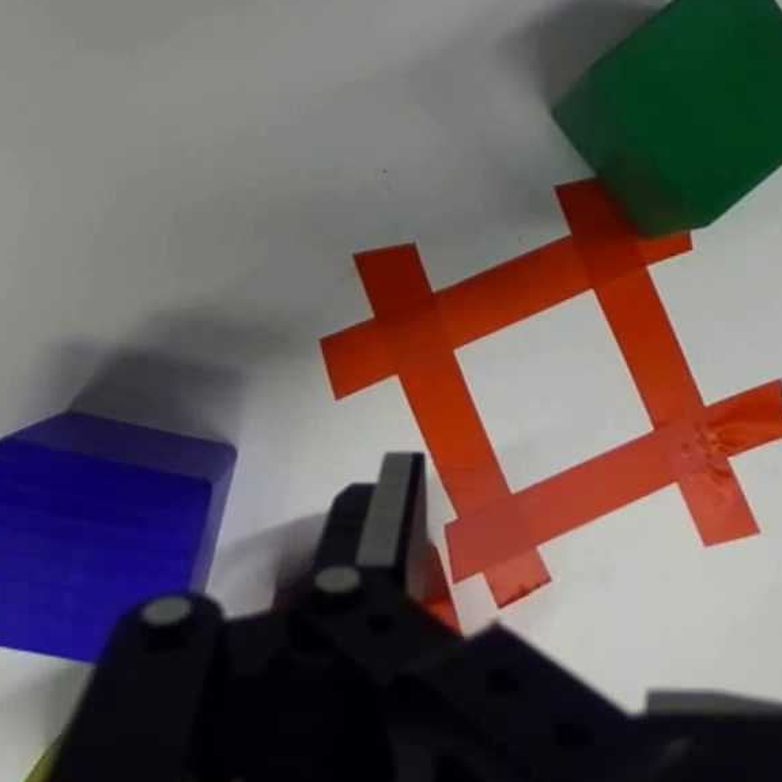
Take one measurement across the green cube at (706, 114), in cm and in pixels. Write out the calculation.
Physical span ≈ 4.9 cm
Opposite edges: (638, 28), (761, 182)
Span in pixels = √((761 - 638)² + (182 - 28)²) = 197 px
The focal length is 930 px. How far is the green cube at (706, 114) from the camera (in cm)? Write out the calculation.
Depth = focal length × physical span / span in pixels = 930 × 4.9 / 197 = 23.1 cm
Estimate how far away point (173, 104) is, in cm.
26.2
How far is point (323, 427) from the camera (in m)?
0.274
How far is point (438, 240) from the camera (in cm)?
27.5
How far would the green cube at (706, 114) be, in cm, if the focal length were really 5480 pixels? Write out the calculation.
Depth = focal length × physical span / span in pixels = 5480 × 4.9 / 197 = 136.3 cm
